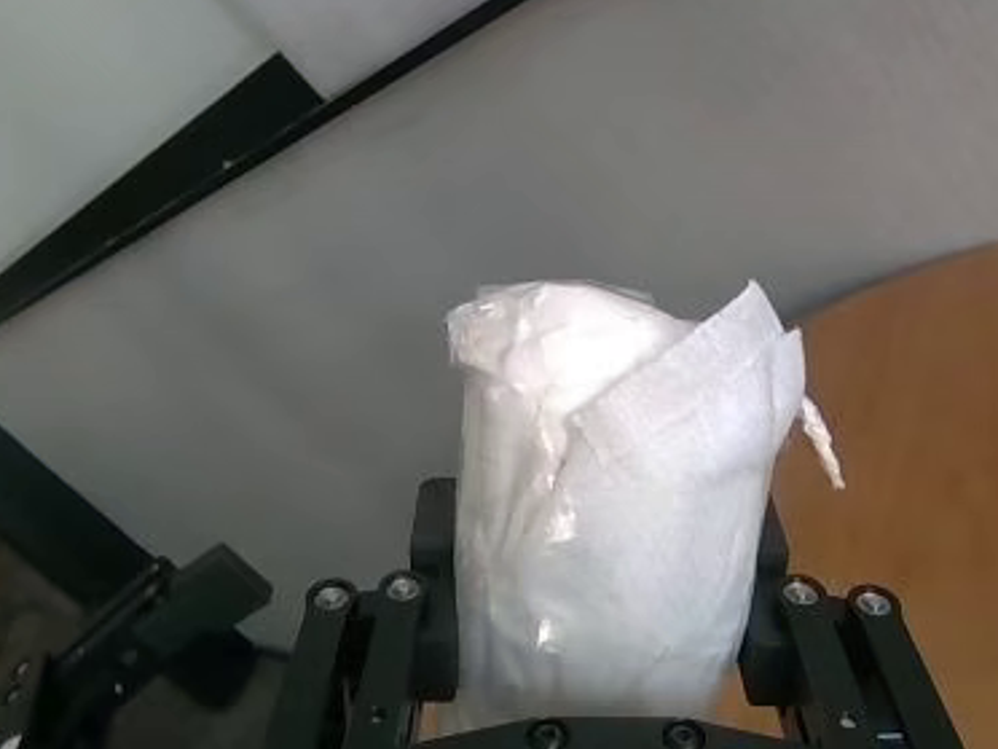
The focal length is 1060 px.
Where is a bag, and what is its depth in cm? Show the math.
Location: (618, 492)
Opposite edges: (458, 504), (769, 493)
Size in pixels = √((769 - 458)² + (504 - 493)²) = 311 px
Actual size ≈ 4.1 cm
Distance from the camera = focal length × actual size / size in pixels = 1060 × 4.1 / 311 = 14.0 cm
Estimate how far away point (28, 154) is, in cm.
106.9
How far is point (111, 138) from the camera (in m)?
0.950
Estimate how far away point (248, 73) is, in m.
0.762
